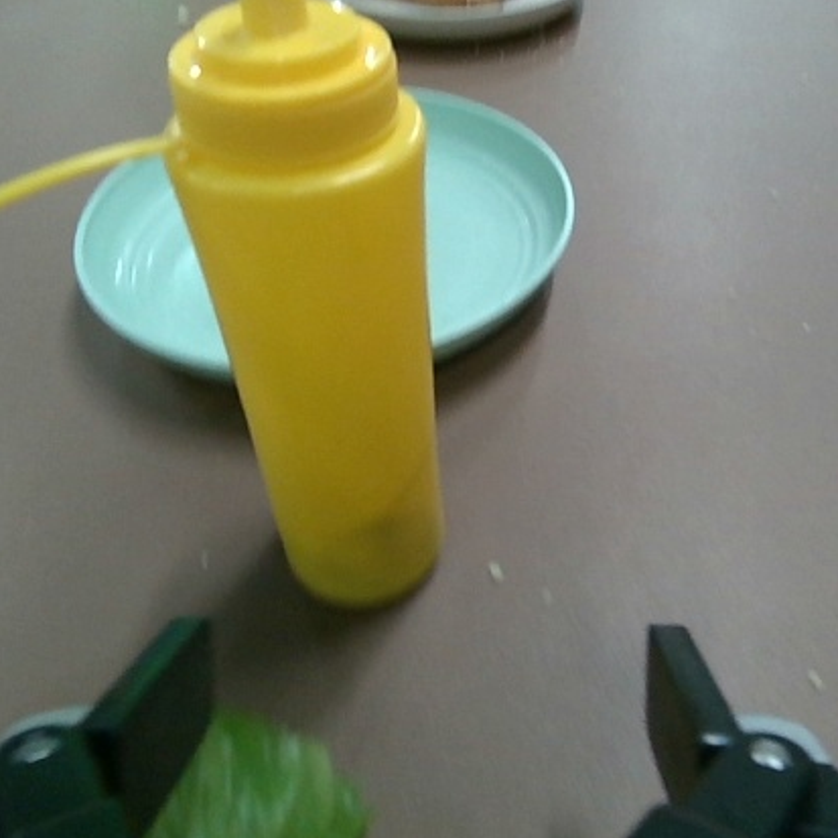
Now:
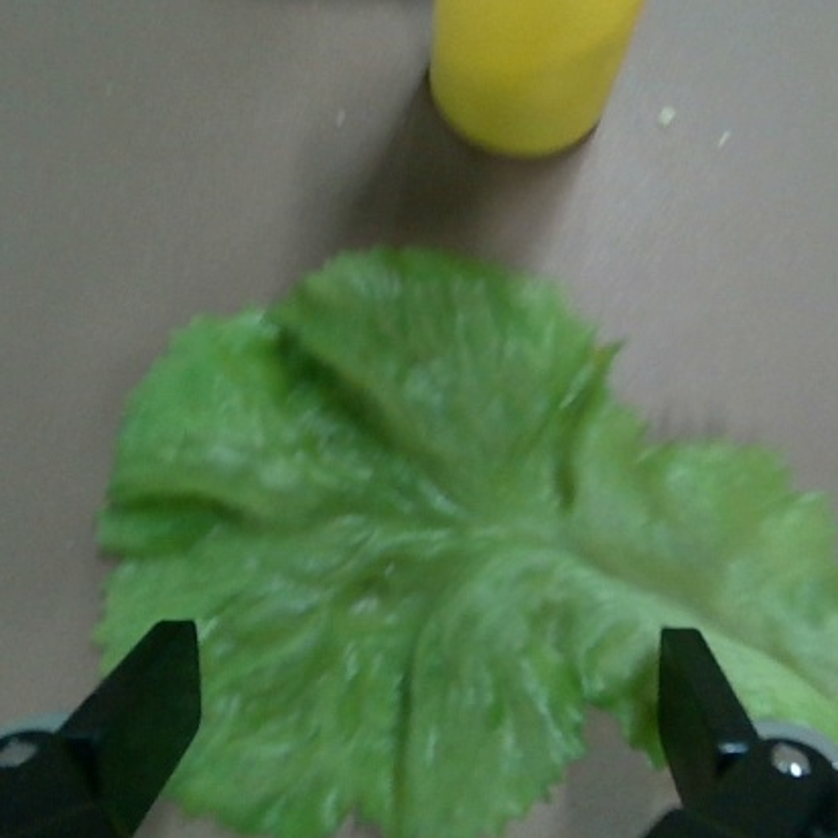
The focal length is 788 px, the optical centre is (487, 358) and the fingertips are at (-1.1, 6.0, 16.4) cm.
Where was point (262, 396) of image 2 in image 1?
out of view
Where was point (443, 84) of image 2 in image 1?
[284, 542]
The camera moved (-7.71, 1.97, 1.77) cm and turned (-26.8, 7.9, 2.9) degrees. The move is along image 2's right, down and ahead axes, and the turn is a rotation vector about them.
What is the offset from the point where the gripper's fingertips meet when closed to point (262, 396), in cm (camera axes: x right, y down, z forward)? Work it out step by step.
Same point in image 1: out of view, so can't triangulate
Depth ≈ 16.6 cm
Right of the camera = (x − centre x) × depth / focal length = (262 − 487) × 16.6 / 788 = -4.7 cm
Down from the camera = (y − centre y) × depth / focal length = (396 − 358) × 16.6 / 788 = 0.8 cm
From the fingertips = (right, down, depth) − fingertips = (-4.7, 0.8, 16.6) − (-1.1, 6.0, 16.4) = (-3.6, -5.2, 0.2) cm
Between the fingers? no
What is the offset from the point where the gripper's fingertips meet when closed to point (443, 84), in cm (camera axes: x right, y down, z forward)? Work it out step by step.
Same point in image 1: (284, 542)
Lens distortion: small
Corrected for the turn = (284, 542) rotated by (26.8, -7.9, -2.9) degrees = (162, 180)
Disparity in x = 162 − 443 = -281 px
Pixels from centre = 162 − 487 = -325 px
Depth = (focal length × move right − pixels from centre × move ahead) / disparity = (788 × (-7.71) − (-325) × 1.77) / (-281) = (-6075.48 − (-575.25)) / (-281) = -5500.23 / (-281) = 19.6 cm
Right of the camera = (x − centre x) × depth / focal length = (443 − 487) × 19.6 / 788 = -1.1 cm
Down from the camera = (y − centre y) × depth / focal length = (84 − 358) × 19.6 / 788 = -6.8 cm
From the fingertips = (right, down, depth) − fingertips = (-1.1, -6.8, 19.6) − (-1.1, 6.0, 16.4) = (0.0, -12.8, 3.2) cm
Between the fingers? no
